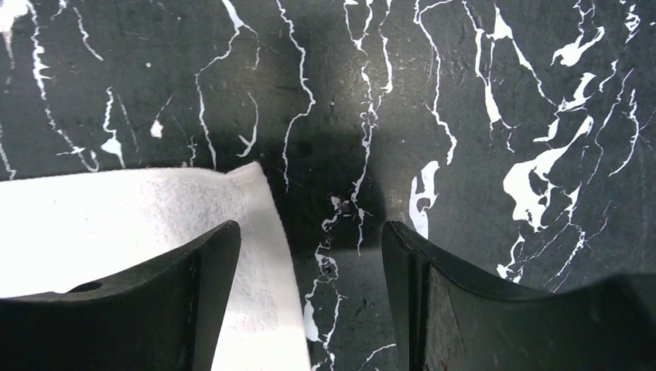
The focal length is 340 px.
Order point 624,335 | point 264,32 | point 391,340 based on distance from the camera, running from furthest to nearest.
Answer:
point 391,340, point 264,32, point 624,335

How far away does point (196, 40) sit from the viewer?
5.19 inches

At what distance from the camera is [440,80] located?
0.469 ft

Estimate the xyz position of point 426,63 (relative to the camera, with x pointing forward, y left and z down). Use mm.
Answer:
(140, -41, -53)

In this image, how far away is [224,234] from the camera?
127 mm

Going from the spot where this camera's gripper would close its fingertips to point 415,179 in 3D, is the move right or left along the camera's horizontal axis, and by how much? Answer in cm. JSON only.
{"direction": "right", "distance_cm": 4.9}

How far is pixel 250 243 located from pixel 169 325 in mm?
81

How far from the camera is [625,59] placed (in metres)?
0.145

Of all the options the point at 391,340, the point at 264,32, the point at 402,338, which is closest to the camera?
the point at 402,338

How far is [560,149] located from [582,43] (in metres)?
0.046

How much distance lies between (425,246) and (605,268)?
14.1 centimetres

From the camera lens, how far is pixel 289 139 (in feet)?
0.482

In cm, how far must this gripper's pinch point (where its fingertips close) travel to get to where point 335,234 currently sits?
1.9

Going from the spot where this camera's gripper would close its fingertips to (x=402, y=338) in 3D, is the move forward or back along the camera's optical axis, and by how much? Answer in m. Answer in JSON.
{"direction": "back", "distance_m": 0.037}

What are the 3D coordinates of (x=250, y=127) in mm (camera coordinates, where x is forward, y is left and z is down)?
(144, 34, -27)

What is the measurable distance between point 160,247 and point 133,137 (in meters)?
0.053

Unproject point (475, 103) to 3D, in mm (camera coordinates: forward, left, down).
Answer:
(147, -65, -37)

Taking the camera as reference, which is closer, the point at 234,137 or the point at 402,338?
the point at 402,338

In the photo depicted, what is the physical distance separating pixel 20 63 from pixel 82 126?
0.099 feet

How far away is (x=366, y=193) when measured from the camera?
0.157 metres

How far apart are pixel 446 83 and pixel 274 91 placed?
2.90 inches

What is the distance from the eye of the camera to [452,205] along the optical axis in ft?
0.532

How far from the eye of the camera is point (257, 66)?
137 millimetres

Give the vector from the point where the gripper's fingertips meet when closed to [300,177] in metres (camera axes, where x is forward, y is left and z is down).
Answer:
(0.003, 0.004, -0.022)

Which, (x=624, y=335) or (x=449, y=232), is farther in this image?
(x=449, y=232)

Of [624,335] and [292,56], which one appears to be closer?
[624,335]

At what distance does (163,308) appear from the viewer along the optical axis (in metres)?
0.077
